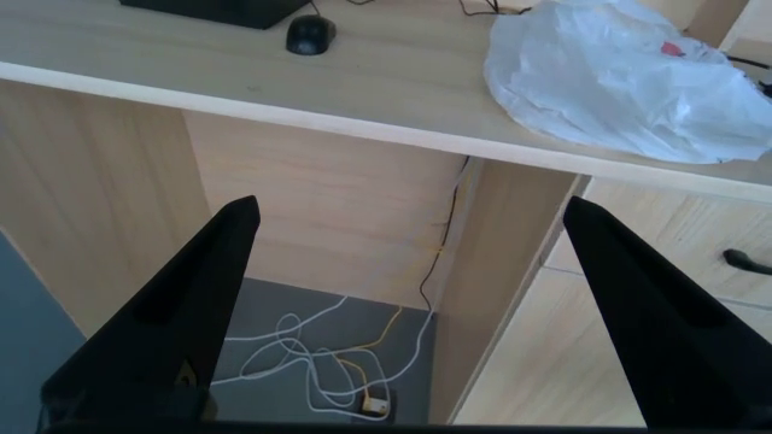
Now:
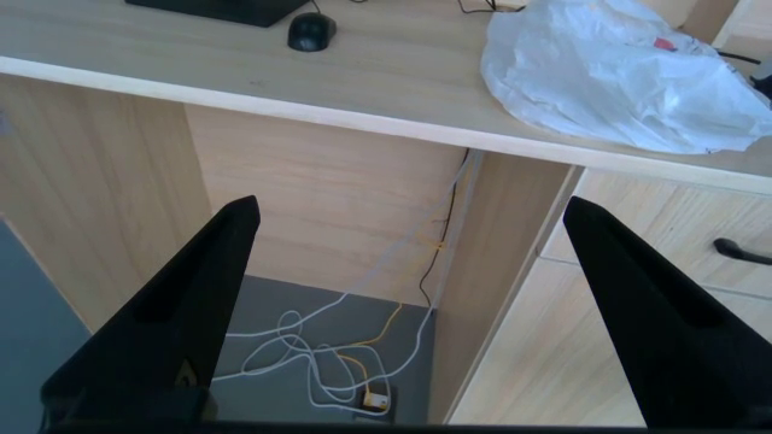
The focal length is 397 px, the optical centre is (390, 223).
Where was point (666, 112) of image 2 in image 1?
[677, 121]
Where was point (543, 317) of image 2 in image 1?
[546, 327]
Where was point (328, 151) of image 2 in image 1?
[328, 154]
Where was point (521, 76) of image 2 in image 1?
[526, 82]
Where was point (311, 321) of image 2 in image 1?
[311, 324]
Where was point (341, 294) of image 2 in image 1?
[341, 297]
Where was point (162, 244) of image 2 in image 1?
[159, 247]
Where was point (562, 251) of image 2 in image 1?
[567, 262]
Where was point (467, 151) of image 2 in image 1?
[467, 158]
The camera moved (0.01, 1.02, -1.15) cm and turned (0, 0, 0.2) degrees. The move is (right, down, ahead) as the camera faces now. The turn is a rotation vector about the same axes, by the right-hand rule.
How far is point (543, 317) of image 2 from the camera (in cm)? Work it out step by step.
Same point in image 1: (546, 327)
Lens distortion: small
Corrected for the turn = (546, 327) rotated by (0, 0, -0.2) degrees = (546, 326)
Parallax in y = 326 - 317 = 9 px, too small to triangulate
Depth ~ 55.5 cm
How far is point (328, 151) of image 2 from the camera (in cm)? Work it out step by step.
Same point in image 1: (328, 154)
Lens distortion: small
Corrected for the turn = (328, 154) rotated by (0, 0, -0.2) degrees = (328, 154)
Parallax in y = 154 - 151 = 3 px, too small to triangulate
Depth ~ 98.0 cm
